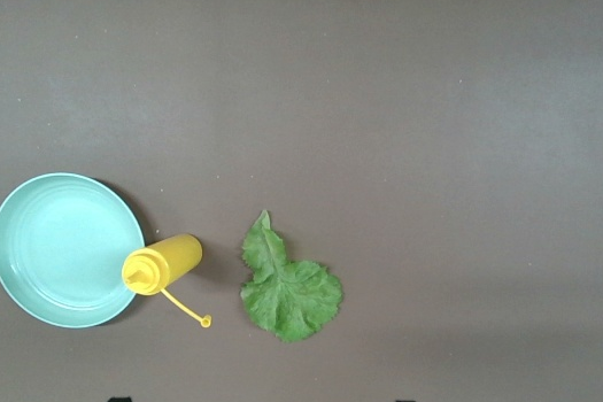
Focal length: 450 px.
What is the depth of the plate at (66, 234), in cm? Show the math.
True size ~ 19.7 cm
Opposite edges: (51, 323), (79, 175)
Size in the image = sqrt((79 - 51)**2 + (323 - 175)**2) = 151 px
Distance from the camera = focal length * true size / size in the image = 450 * 19.7 / 151 = 58.7 cm
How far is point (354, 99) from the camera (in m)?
0.538
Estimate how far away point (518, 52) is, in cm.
52.3
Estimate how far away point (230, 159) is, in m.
0.556
